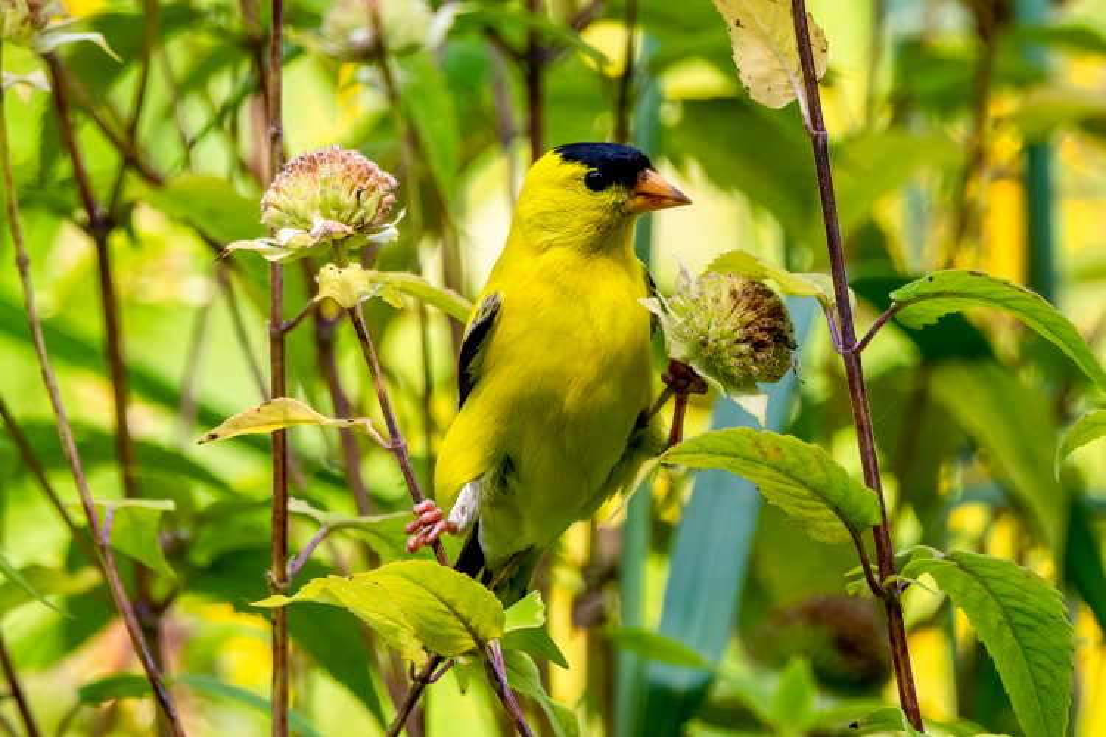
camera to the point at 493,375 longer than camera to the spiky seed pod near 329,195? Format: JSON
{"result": true}
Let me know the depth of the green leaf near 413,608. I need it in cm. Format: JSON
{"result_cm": 43.1}
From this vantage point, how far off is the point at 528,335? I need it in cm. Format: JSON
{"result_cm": 58.0}
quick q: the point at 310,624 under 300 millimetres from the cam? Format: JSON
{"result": false}
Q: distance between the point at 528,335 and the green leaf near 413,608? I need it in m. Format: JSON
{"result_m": 0.160}
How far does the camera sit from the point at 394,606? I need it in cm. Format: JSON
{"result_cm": 43.5}
